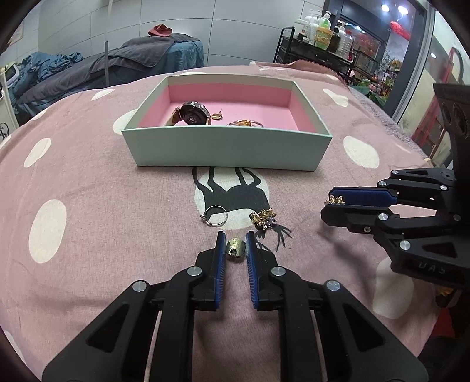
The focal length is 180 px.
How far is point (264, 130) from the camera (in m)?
0.144
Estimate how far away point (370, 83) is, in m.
1.713
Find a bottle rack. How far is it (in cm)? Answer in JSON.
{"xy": [318, 51], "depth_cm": 60.2}
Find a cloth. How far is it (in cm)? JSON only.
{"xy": [87, 182], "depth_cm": 14.5}
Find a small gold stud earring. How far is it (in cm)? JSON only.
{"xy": [235, 250], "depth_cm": 12.4}
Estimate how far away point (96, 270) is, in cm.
9.7
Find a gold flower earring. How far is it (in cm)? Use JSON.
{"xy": [262, 219], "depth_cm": 14.2}
